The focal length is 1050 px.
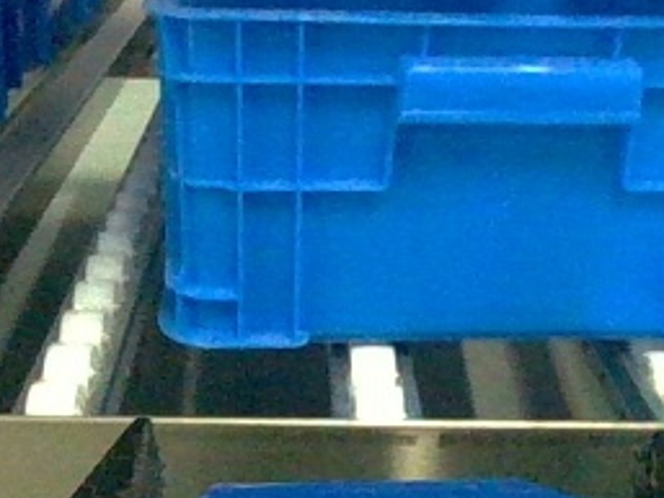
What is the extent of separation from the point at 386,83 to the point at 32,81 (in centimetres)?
60.7

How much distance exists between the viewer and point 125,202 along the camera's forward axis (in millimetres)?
691

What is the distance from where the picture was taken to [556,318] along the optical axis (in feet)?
1.665

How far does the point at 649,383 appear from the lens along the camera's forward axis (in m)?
0.511

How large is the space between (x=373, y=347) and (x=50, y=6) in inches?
26.68

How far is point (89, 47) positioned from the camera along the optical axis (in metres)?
1.065

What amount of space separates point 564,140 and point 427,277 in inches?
3.52

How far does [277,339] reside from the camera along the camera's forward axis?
492mm

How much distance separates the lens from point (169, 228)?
49.5 centimetres

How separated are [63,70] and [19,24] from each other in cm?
15.0

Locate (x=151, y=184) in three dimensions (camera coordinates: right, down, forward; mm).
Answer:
(-125, -45, 720)

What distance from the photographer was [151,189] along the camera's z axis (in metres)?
0.710

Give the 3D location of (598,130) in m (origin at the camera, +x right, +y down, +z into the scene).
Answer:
(0.118, -0.053, 0.462)

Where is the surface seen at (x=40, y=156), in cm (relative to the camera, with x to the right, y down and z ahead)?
(-20.5, -6.6, 72.9)

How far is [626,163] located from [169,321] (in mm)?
226

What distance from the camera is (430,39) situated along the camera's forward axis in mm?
435

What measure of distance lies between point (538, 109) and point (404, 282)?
0.345 feet

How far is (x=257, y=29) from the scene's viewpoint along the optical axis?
431 mm
